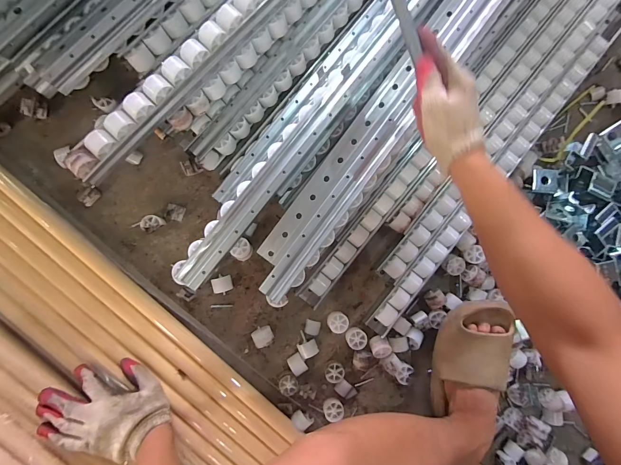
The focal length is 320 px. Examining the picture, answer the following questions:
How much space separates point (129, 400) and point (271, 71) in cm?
55.9

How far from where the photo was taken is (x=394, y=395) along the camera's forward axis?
604 millimetres

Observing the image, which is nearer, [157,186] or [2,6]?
[2,6]

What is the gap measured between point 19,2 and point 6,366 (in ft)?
1.66

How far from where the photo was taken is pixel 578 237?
0.61 m

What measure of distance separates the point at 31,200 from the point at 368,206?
0.56 m

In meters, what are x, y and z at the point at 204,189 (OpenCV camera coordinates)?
(-0.186, -0.076, 0.570)

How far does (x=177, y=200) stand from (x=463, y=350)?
54.6 cm

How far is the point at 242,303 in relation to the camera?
57.8 centimetres

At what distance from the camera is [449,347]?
1.798 feet

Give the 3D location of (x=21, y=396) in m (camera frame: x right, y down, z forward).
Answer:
(-0.436, 0.249, 0.488)

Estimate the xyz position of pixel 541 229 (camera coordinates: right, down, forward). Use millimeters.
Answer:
(237, -3, 331)

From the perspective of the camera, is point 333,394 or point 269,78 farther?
point 333,394

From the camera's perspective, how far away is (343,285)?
0.59 meters

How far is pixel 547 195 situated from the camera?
0.61 metres

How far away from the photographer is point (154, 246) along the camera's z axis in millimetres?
559

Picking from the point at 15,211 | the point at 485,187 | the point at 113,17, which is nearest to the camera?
the point at 485,187

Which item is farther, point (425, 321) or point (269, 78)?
point (425, 321)

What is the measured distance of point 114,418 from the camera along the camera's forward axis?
1.554 ft

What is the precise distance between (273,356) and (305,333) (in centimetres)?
7.1

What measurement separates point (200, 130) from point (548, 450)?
2.823ft

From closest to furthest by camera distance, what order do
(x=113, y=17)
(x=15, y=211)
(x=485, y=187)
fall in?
1. (x=485, y=187)
2. (x=113, y=17)
3. (x=15, y=211)

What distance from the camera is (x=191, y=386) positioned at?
1.789 ft
